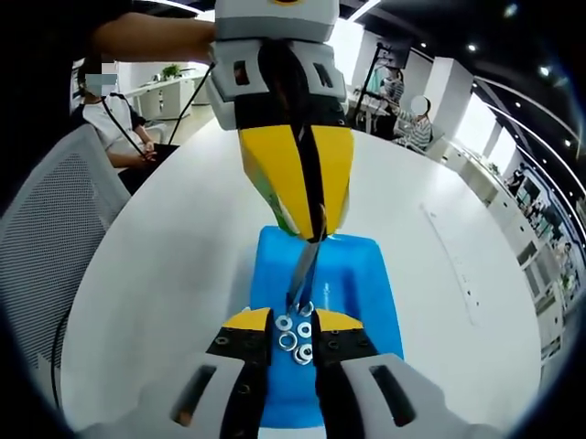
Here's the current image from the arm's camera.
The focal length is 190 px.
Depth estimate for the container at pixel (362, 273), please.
~20.1 cm
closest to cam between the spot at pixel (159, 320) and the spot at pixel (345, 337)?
the spot at pixel (345, 337)
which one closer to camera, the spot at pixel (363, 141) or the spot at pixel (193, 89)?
the spot at pixel (363, 141)
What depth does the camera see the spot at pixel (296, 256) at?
~20.2 cm
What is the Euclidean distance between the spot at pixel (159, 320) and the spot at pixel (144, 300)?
~3.0 cm
